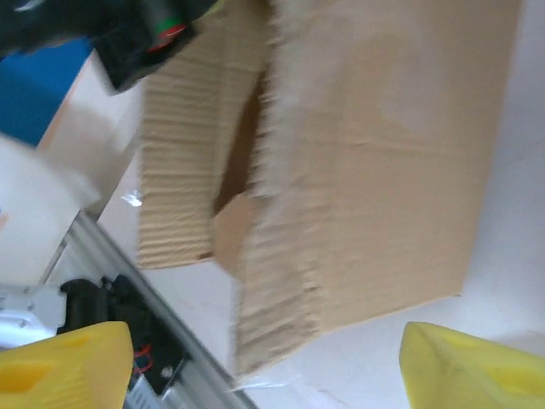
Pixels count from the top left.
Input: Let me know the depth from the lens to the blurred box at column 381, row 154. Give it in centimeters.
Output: 20.4 cm
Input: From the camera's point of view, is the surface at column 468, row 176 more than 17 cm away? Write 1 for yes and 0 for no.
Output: 1
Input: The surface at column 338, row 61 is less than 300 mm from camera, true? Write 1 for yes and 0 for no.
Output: 1
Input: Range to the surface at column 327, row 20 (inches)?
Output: 6.2 in
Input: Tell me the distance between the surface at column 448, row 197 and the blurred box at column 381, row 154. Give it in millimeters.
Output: 89 mm
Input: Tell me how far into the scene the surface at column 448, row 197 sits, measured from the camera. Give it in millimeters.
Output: 264 mm
